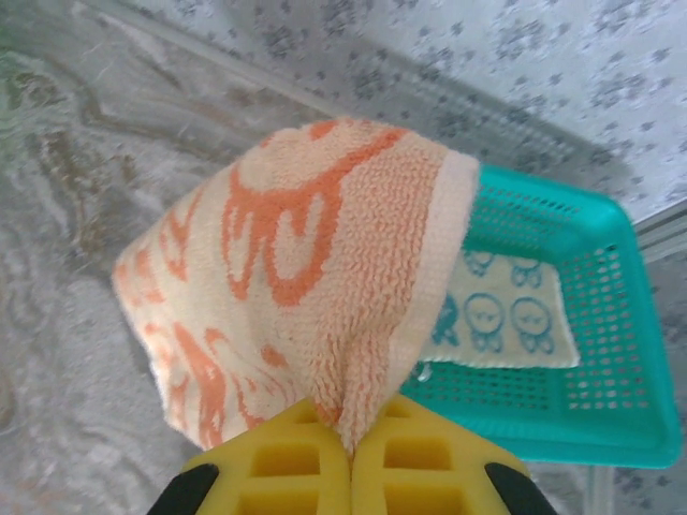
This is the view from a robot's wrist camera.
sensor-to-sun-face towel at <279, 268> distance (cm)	8.8
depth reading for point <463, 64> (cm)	44.8
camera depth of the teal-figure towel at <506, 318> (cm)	45.5
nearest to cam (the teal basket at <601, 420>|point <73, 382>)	point <73, 382>
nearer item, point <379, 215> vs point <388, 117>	point <379, 215>
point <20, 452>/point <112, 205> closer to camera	point <20, 452>
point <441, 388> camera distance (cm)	42.3
